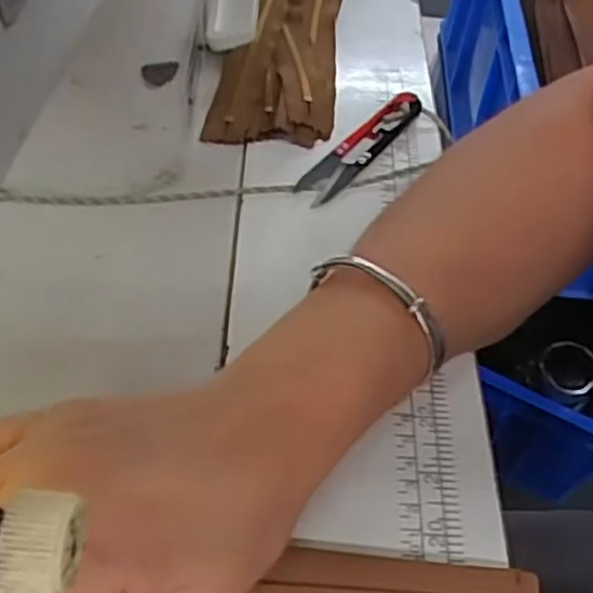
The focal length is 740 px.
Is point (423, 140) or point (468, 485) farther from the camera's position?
point (423, 140)

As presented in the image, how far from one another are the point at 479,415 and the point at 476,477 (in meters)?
0.030

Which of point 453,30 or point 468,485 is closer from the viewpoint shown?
point 468,485

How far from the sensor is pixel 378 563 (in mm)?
267

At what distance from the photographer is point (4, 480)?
0.220 m

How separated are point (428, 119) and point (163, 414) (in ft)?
0.878

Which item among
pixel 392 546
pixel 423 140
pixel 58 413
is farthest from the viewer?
pixel 423 140

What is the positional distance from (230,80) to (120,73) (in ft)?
0.400

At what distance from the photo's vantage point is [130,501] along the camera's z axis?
0.206m

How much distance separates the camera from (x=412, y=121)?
429 millimetres

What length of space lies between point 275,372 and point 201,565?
2.78 inches

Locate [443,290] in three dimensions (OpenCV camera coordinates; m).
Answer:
(0.056, -0.002, 0.285)

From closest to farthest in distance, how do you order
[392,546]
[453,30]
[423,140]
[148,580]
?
1. [148,580]
2. [392,546]
3. [423,140]
4. [453,30]

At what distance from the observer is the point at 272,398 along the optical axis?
0.252m

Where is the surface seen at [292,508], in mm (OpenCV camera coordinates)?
(-1, 69, 242)

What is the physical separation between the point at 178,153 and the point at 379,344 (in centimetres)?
16.9

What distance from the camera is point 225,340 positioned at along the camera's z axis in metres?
0.328

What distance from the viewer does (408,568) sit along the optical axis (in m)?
0.266

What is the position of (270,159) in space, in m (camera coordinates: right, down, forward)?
(-0.014, -0.076, 0.411)

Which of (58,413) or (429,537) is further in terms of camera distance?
(429,537)

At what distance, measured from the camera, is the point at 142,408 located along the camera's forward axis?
24.4 centimetres

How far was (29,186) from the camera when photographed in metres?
0.368

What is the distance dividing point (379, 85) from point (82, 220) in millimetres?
481
